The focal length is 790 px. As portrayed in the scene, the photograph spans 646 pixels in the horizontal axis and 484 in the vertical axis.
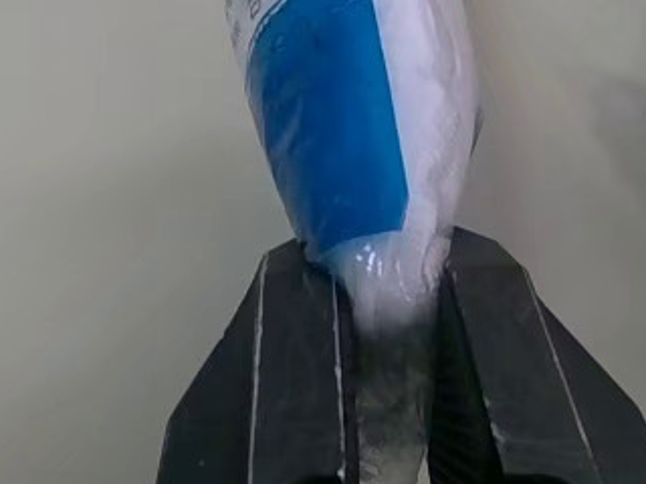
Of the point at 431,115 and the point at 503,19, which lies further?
the point at 503,19

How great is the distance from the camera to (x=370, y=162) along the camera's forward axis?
8.1cm

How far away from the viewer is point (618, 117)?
0.432ft

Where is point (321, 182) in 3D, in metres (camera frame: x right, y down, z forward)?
(0.000, -0.006, 0.083)

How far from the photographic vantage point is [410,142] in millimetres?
83

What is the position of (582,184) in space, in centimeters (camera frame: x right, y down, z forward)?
(4.1, -0.9, 12.8)

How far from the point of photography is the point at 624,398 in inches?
2.63

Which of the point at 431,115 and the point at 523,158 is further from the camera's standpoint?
the point at 523,158

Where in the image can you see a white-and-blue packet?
(348, 69)

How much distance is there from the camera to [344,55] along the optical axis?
0.087 m

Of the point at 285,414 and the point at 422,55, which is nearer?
the point at 285,414

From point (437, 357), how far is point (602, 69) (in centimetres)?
7.9

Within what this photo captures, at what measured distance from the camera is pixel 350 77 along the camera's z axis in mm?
86

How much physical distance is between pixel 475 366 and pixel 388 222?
18mm

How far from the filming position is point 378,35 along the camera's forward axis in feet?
0.289

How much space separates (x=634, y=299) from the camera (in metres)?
0.122
